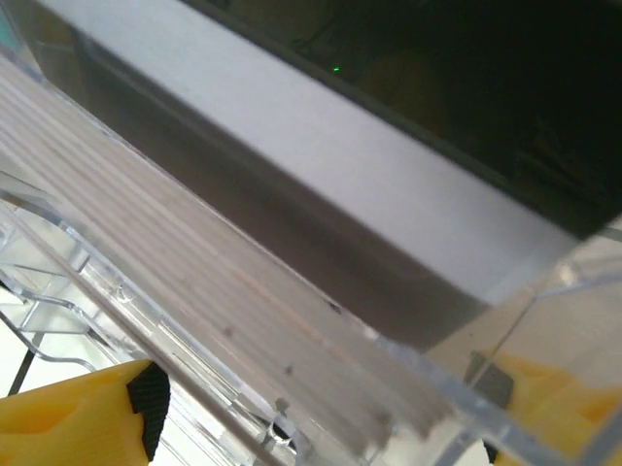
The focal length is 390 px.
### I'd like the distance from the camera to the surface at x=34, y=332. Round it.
Around 15 cm.

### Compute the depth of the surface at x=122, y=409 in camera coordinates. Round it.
Somewhere near 7 cm.

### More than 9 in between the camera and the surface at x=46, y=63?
Nope.

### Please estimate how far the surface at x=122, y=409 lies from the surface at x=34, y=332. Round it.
Around 11 cm.

